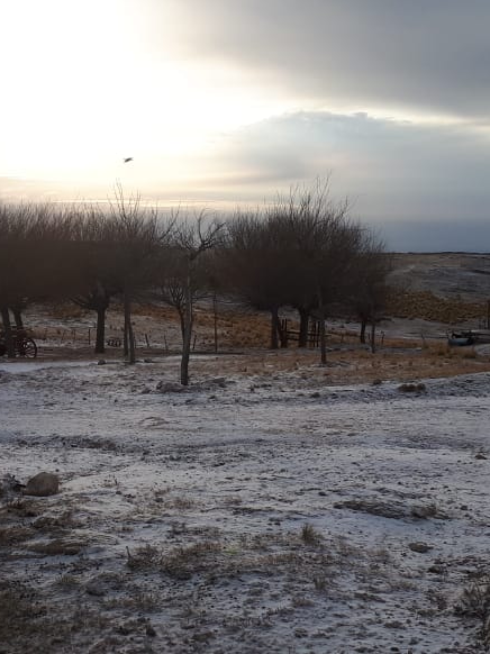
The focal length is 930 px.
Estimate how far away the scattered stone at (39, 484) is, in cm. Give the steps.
Endpoints: (23, 484), (61, 484)
Actual size ~ 35.3 cm
Size in pixels = 61 - 23 = 38 px
Distance from the camera = focal length * actual size / size in pixels = 930 * 35.3 / 38 = 863.9 cm
